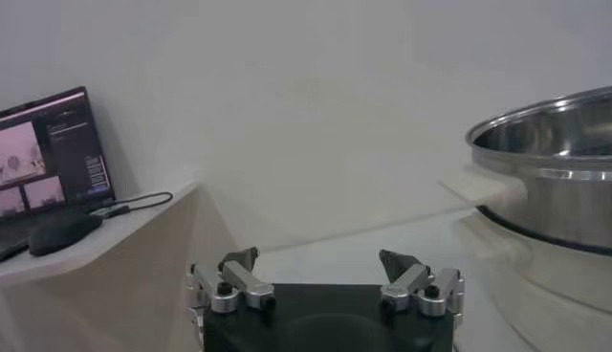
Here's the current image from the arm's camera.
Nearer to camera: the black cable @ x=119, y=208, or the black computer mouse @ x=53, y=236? The black computer mouse
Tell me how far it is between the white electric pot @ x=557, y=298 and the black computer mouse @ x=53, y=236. 0.605 m
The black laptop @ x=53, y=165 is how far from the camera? 0.694 m
